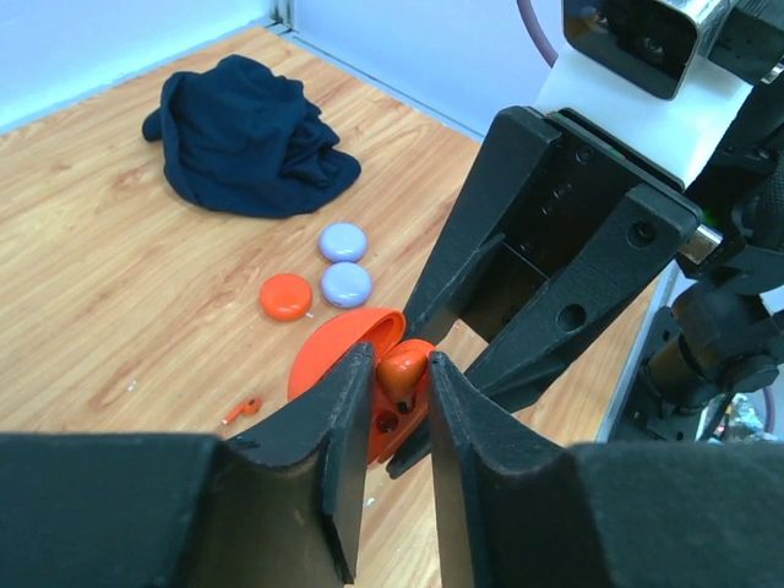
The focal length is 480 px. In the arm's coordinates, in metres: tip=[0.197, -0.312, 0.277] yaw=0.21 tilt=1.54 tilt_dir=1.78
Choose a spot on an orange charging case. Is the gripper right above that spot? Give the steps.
Orange charging case: at (376, 325)
Going straight down, the gripper lands at: (347, 540)
Error right in the image ≈ -0.007 m (as if seen from straight overhead; perspective puts the point's pixel right of the landing spot)
Error up in the image ≈ 0.006 m
Image right, in the arm's axes = (cos(yaw), sin(yaw)) = (cos(0.21), sin(0.21)) = (0.978, 0.208)
Image up, in the arm's axes = (-sin(yaw), cos(yaw)) = (-0.208, 0.978)
Move = error right * image right + error up * image up = -0.007 * (0.978, 0.208) + 0.006 * (-0.208, 0.978) = (-0.008, 0.004) m
Goal = tip + move = (0.197, -0.312) + (-0.008, 0.004) = (0.189, -0.308) m
Length of the move = sqrt((-0.008)^2 + 0.004^2) = 0.009 m
Lined up (within 0.02 m)? 0.009 < 0.02, so yes
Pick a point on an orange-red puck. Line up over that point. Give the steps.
Orange-red puck: at (287, 294)
Going straight down, the gripper lands at: (347, 540)
Error right in the image ≈ -0.076 m
Error up in the image ≈ 0.201 m
Image right, in the arm's axes = (cos(yaw), sin(yaw)) = (cos(0.21), sin(0.21)) = (0.978, 0.208)
Image up, in the arm's axes = (-sin(yaw), cos(yaw)) = (-0.208, 0.978)
Move = error right * image right + error up * image up = -0.076 * (0.978, 0.208) + 0.201 * (-0.208, 0.978) = (-0.116, 0.181) m
Goal = tip + move = (0.197, -0.312) + (-0.116, 0.181) = (0.081, -0.131) m
Length of the move = sqrt((-0.116)^2 + 0.181^2) = 0.215 m
Already lined up (within 0.02 m)? 0.215 >= 0.02, so no
